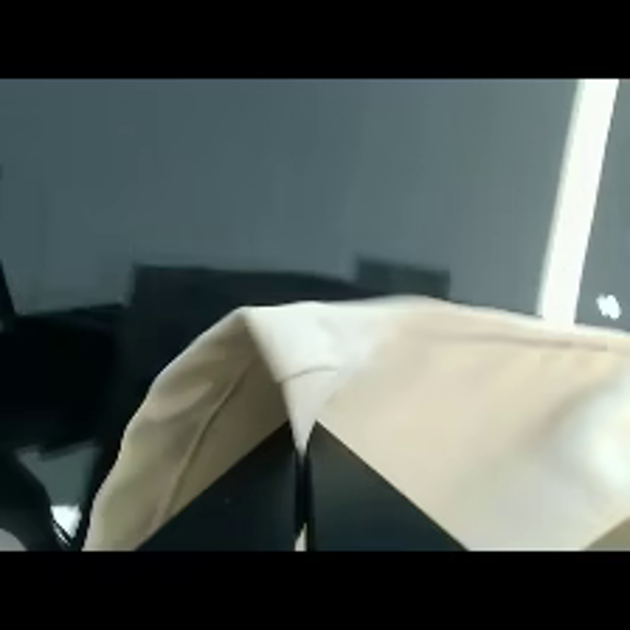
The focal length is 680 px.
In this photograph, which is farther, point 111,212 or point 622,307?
point 622,307

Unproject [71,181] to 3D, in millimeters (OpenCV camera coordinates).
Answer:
(-64, -42, 196)

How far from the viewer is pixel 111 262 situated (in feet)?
0.667

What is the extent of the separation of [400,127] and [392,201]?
0.99 inches

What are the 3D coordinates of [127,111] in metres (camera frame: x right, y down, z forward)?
(-0.049, -0.063, 0.199)

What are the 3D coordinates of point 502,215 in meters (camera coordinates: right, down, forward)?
(0.079, -0.042, 0.256)

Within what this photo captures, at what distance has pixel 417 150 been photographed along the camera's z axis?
0.780ft

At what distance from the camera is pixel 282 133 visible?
0.218 meters

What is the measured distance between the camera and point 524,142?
255mm

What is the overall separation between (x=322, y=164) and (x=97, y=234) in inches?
3.02

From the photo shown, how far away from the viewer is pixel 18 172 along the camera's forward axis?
19.1cm

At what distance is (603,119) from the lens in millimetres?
267

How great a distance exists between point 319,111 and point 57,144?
83 mm

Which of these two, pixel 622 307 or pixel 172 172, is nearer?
pixel 172 172

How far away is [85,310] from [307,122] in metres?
0.093

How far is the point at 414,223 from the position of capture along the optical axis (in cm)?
24.2

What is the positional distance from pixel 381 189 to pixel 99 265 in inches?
3.87

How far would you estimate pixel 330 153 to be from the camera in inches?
8.86

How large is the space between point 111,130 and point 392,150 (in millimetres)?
95

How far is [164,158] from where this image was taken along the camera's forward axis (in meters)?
0.205
